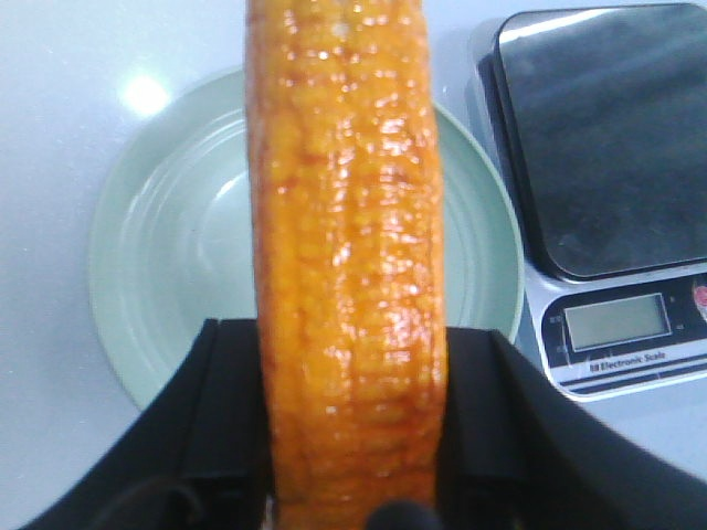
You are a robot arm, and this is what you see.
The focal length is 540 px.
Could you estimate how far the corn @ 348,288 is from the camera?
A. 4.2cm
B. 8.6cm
B
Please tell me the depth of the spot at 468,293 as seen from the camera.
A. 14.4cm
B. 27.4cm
B
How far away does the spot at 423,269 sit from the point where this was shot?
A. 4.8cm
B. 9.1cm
B
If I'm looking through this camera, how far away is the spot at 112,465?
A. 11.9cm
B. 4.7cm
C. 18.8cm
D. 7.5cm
D
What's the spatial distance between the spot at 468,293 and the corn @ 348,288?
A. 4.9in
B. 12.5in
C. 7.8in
C
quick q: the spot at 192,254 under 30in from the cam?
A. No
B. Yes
B
